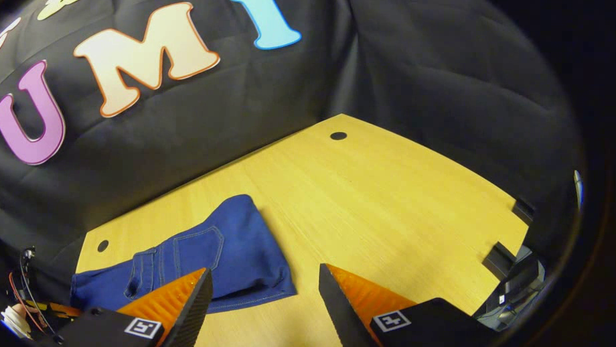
Question: By how much does the camera's distance to pixel (263, 179) exceed its distance to pixel (162, 274) (cm)?
Answer: Approximately 28.0 centimetres.

Question: Would you say pixel (341, 63) is behind the jeans located at (221, 256), depth-wise, from the camera's view? True or false?
Answer: true

Question: Looking at this photo, what's the depth of pixel (96, 246) (cm)?
Answer: I'd say 38.8 centimetres.

Question: Which is the more faraway one, pixel (241, 190) or pixel (381, 309)?
Answer: Pixel (241, 190) is more distant.

Question: I want to know how far pixel (96, 246) is from the jeans located at (221, 256). Give it in cm.
Answer: That's roughly 51.5 centimetres.

Question: In the actual world, pixel (341, 63) is how far from pixel (381, 309) (cm)?
Answer: 90.4 centimetres or so.

